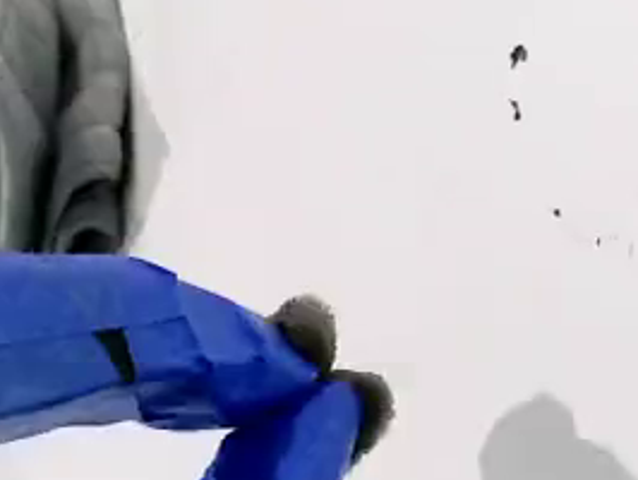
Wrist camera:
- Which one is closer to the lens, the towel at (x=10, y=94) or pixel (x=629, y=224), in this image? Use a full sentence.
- Of the towel at (x=10, y=94) and pixel (x=629, y=224), nearest the camera position is pixel (x=629, y=224).
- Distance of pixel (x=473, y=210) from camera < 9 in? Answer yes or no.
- yes
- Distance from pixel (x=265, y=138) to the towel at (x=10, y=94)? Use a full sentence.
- The 3D distance between the towel at (x=10, y=94) and pixel (x=265, y=138) comes to 5.1 in.
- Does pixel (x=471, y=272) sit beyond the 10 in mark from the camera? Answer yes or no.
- no
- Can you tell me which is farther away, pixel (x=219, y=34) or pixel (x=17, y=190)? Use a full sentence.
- Out of pixel (x=219, y=34) and pixel (x=17, y=190), the one further from the camera is pixel (x=17, y=190).
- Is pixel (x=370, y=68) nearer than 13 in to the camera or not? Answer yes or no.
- yes
